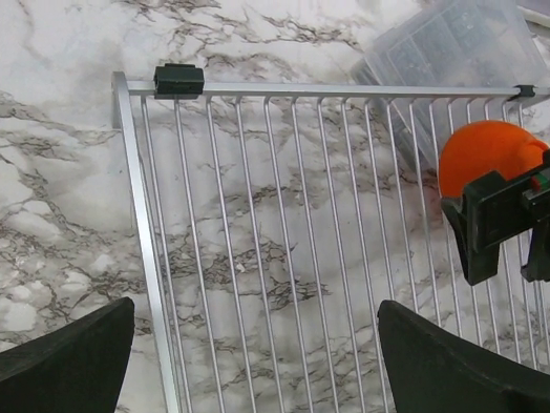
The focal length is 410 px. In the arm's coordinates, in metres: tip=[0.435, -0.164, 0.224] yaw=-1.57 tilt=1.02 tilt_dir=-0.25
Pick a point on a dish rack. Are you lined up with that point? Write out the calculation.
Dish rack: at (150, 284)
Going straight down, the gripper lands at: (172, 303)
Offset right in the image ≈ -0.027 m
Offset up in the image ≈ 0.012 m
Image right, in the arm's axes = (cos(yaw), sin(yaw)) = (cos(-1.57), sin(-1.57)) = (0.001, -1.000)
Image up, in the arm's axes = (-sin(yaw), cos(yaw)) = (1.000, 0.001)
Move = offset right · image right + offset up · image up = -0.027 · (0.001, -1.000) + 0.012 · (1.000, 0.001) = (0.012, 0.027) m
Goal = tip + move = (0.435, -0.164) + (0.012, 0.027) = (0.447, -0.137) m
Length of the move = √(0.012² + 0.027²) = 0.030 m
Lined up (within 0.02 m)? 0.030 ≥ 0.02, so no
